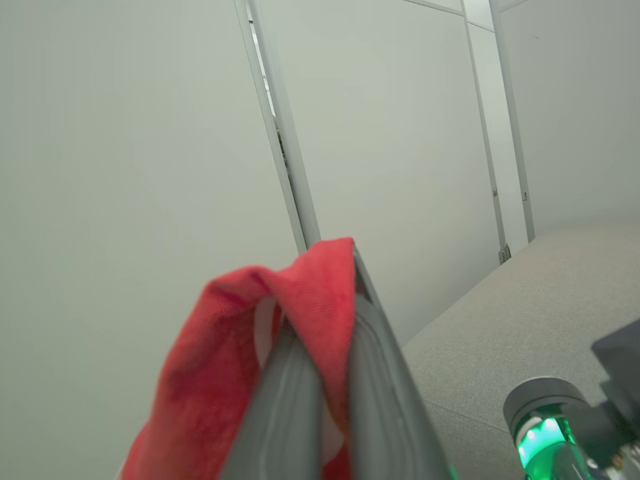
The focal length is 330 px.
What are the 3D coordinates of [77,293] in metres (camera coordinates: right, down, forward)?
(-0.381, 0.083, 0.531)

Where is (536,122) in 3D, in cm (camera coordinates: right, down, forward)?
(82.5, -44.9, 116.3)

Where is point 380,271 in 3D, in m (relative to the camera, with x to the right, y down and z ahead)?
(0.181, 0.094, 0.963)

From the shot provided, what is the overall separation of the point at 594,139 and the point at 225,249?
1260 mm

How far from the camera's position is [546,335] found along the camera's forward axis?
20.87 inches

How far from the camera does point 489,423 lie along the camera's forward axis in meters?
0.435

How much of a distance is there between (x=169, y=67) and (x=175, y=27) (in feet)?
0.262

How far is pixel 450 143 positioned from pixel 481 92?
1.113ft

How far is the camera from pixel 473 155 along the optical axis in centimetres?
130.0

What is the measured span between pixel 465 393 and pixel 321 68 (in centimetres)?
77.4

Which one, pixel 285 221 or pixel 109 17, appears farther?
pixel 285 221

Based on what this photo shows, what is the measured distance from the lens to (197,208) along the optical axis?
64.8 centimetres

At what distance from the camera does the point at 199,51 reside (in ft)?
2.096

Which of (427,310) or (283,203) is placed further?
(427,310)

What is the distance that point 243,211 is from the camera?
2.325 ft

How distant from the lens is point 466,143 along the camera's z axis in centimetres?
126.3

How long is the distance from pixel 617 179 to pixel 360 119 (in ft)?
3.063

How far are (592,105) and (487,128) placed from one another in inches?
15.17

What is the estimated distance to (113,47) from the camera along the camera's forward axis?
21.76 inches

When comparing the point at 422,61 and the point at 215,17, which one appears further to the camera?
the point at 422,61

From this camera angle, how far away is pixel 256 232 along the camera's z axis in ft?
2.387

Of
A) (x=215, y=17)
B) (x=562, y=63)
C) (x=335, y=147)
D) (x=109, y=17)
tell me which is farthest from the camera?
(x=562, y=63)

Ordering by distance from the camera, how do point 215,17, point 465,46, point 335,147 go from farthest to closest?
1. point 465,46
2. point 335,147
3. point 215,17
